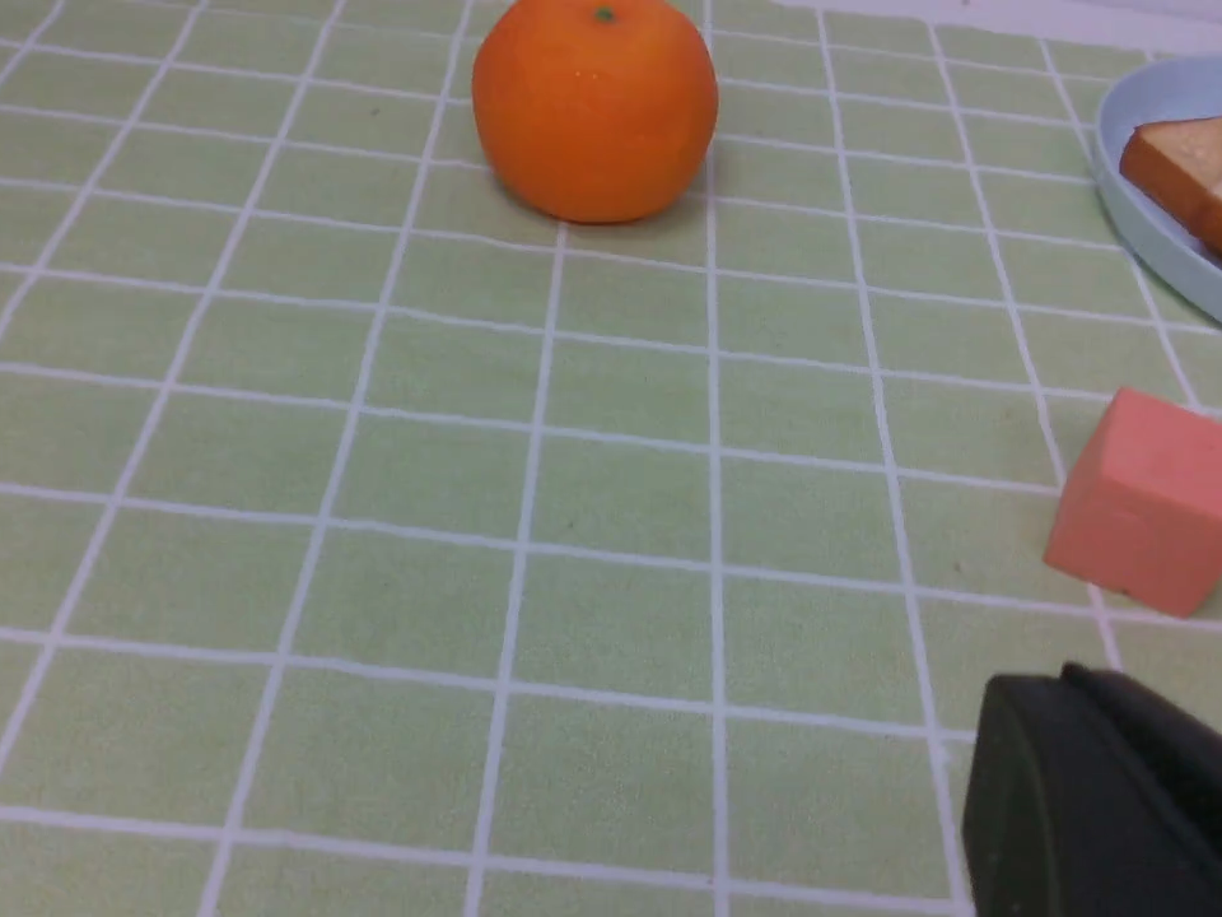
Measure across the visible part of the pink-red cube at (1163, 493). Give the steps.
Physical size ≈ 4.6 cm
Opposite edges: (1124, 593), (1196, 413)
Apparent size = √((1196 − 1124)² + (593 − 413)²) = 194 px
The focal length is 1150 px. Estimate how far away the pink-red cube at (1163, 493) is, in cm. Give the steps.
Distance = focal length × physical size / apparent size = 1150 × 4.6 / 194 = 27.3 cm
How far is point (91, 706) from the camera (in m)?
0.228
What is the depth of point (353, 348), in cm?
31.0
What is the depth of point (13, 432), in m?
0.275
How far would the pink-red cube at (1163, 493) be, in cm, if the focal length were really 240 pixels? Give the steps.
Distance = focal length × physical size / apparent size = 240 × 4.6 / 194 = 5.7 cm
